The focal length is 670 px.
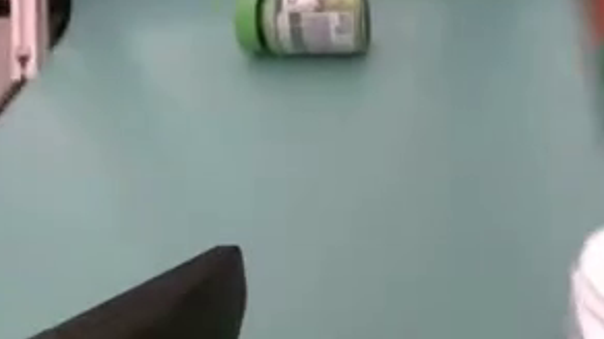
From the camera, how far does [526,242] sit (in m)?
0.343

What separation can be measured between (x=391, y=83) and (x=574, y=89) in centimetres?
12.6

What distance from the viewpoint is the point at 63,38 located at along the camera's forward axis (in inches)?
23.30

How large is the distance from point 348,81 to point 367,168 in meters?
0.096

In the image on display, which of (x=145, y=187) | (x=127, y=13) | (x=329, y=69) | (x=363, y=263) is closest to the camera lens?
(x=363, y=263)

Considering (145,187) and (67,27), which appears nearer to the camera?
(145,187)

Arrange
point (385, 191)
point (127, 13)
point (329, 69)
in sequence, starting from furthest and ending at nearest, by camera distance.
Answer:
point (127, 13), point (329, 69), point (385, 191)

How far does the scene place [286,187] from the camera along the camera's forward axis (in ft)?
1.336

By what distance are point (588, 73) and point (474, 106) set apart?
0.290 ft

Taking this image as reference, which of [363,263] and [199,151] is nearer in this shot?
[363,263]

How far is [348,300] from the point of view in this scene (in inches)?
13.29

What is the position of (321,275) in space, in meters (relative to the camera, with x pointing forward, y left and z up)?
(0.352, -0.011, -0.055)

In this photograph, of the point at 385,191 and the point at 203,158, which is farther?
the point at 203,158

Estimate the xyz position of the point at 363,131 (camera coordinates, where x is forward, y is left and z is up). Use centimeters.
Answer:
(43.5, -4.1, 2.5)

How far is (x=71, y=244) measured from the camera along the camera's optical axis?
402mm

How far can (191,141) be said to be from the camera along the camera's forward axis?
0.457 meters

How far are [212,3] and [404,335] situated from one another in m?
0.379

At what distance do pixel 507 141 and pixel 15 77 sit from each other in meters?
0.381

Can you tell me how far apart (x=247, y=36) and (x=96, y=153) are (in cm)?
13.7

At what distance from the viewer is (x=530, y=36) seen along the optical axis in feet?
1.600

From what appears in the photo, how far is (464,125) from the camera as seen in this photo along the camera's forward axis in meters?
0.422

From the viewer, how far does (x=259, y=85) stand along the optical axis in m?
0.493

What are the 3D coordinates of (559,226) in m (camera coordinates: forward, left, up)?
(0.347, -0.139, -0.031)
